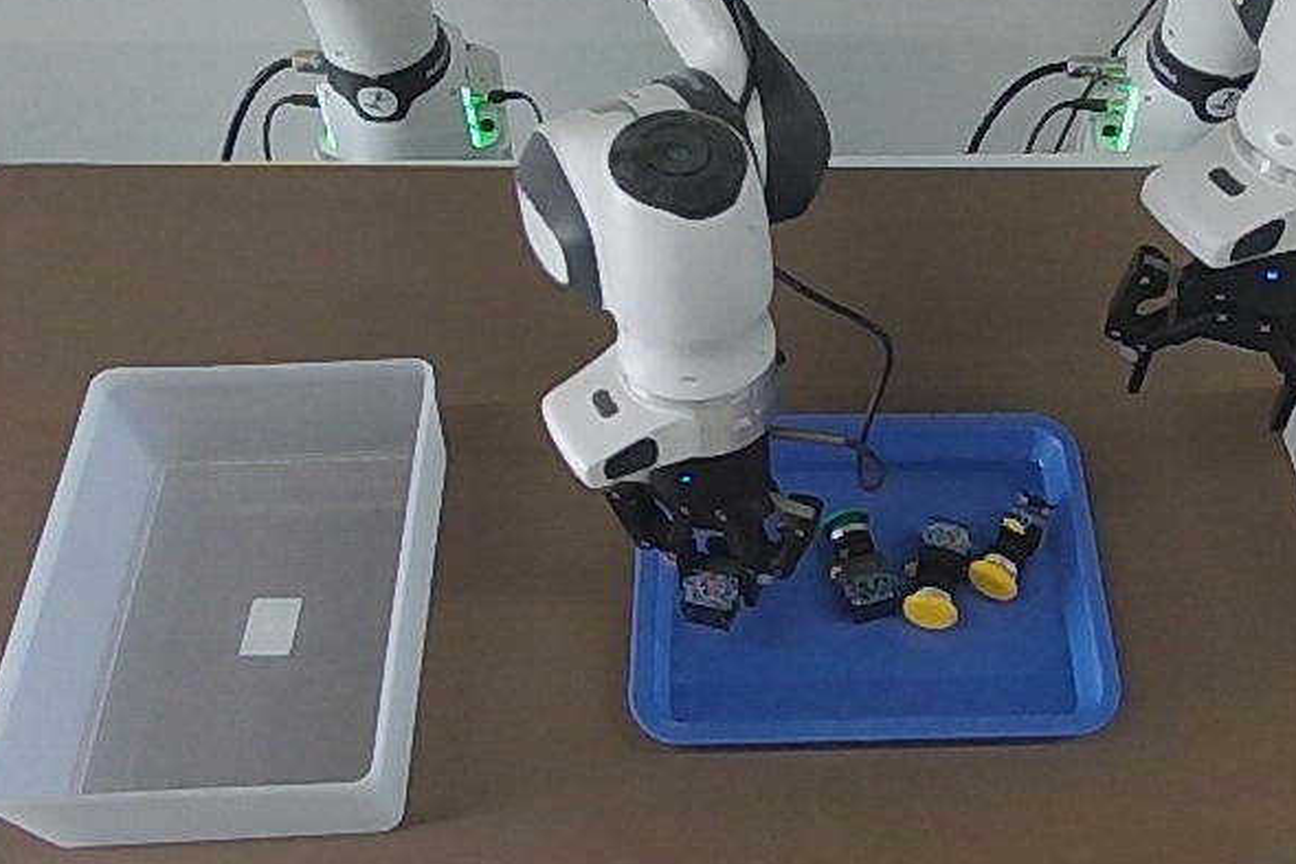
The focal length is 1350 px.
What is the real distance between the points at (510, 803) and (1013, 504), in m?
0.414
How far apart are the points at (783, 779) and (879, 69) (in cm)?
130.5
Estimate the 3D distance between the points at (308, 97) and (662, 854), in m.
0.879
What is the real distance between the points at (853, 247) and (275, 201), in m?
0.518
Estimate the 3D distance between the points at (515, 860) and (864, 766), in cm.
23.5
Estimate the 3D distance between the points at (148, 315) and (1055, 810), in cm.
82.7
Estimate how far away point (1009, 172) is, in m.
1.248
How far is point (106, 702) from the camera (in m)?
0.919
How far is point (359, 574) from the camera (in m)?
0.984
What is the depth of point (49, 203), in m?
1.201
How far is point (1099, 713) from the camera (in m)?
0.914
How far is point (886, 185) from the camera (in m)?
1.241
